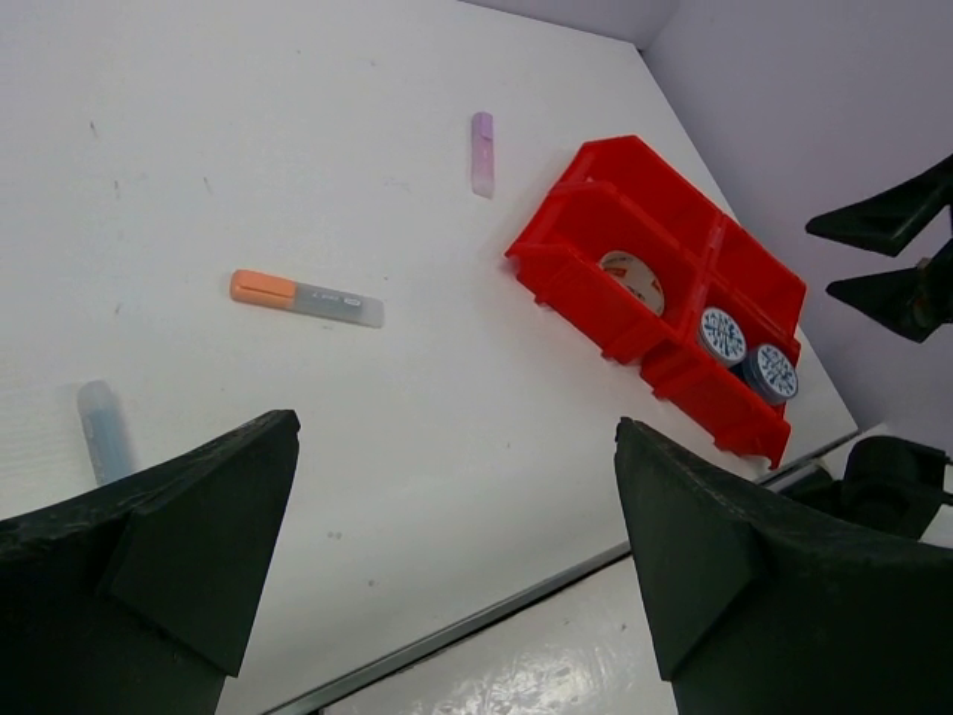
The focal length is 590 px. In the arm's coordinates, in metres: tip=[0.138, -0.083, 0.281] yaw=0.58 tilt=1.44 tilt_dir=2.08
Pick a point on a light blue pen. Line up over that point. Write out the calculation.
Light blue pen: at (104, 432)
Going straight down, the gripper lands at: (257, 590)
Gap right in the picture ≈ -0.106 m
Gap up in the picture ≈ 0.079 m
Picture right, in the arm's axes = (cos(yaw), sin(yaw)) = (cos(0.58), sin(0.58)) = (0.836, 0.548)
Picture up, in the arm's axes = (-sin(yaw), cos(yaw)) = (-0.548, 0.836)
Move = gap right · picture right + gap up · picture up = -0.106 · (0.836, 0.548) + 0.079 · (-0.548, 0.836) = (-0.132, 0.008) m
Goal = tip + move = (0.138, -0.083) + (-0.132, 0.008) = (0.006, -0.075) m
Distance to move = √((-0.132)² + 0.008²) = 0.132 m
Lined up before the move (within 0.02 m)? 0.132 ≥ 0.02, so no
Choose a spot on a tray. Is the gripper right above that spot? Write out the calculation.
Tray: at (574, 268)
Going straight down, the gripper lands at: (257, 590)
Gap right in the picture ≈ 0.211 m
Gap up in the picture ≈ 0.287 m
Picture right, in the arm's axes = (cos(yaw), sin(yaw)) = (cos(0.58), sin(0.58)) = (0.836, 0.548)
Picture up, in the arm's axes = (-sin(yaw), cos(yaw)) = (-0.548, 0.836)
Move = gap right · picture right + gap up · picture up = 0.211 · (0.836, 0.548) + 0.287 · (-0.548, 0.836) = (0.019, 0.356) m
Goal = tip + move = (0.138, -0.083) + (0.019, 0.356) = (0.157, 0.273) m
Distance to move = √(0.019² + 0.356²) = 0.357 m
Lined up (within 0.02 m)? 0.357 ≥ 0.02, so no
